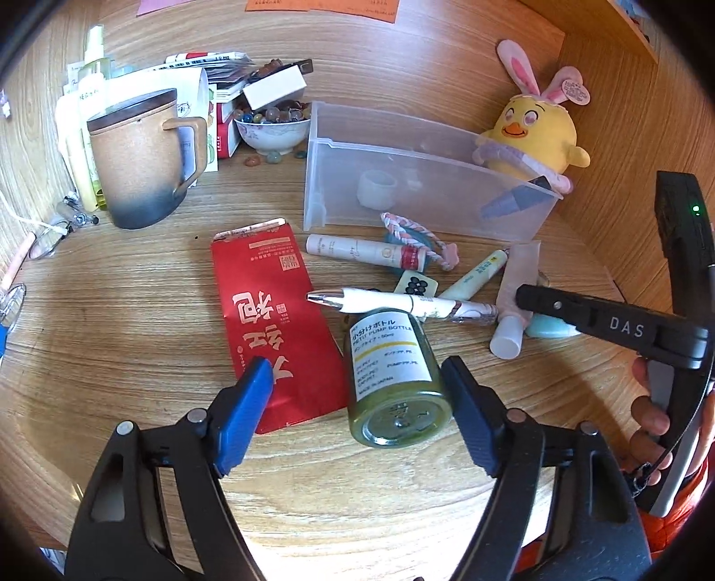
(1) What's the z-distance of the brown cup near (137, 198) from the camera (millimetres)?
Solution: The brown cup near (137, 198) is at a depth of 166mm.
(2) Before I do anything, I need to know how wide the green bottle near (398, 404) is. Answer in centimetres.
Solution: The green bottle near (398, 404) measures 4cm across.
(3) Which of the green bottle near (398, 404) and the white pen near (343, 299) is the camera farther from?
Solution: Between the green bottle near (398, 404) and the white pen near (343, 299), the greater distance from the camera belongs to the white pen.
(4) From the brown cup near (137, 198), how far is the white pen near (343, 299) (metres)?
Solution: The white pen near (343, 299) lies at a distance from the brown cup near (137, 198) of about 0.20m.
